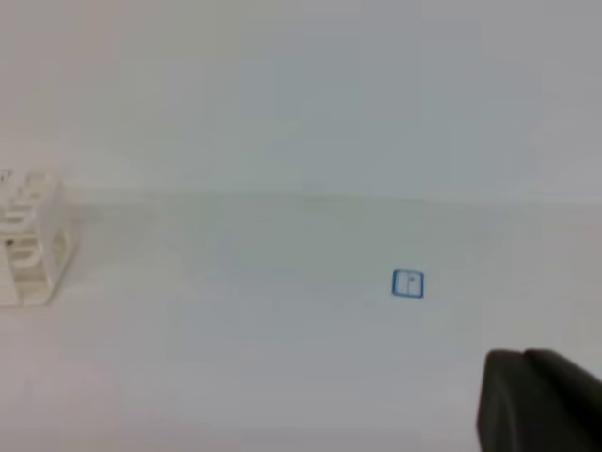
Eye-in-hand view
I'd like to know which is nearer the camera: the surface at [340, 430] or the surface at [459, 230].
The surface at [340, 430]

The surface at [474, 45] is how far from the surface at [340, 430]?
35.7 centimetres

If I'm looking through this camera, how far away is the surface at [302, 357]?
37.9 centimetres

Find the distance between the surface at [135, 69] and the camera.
52.6 centimetres

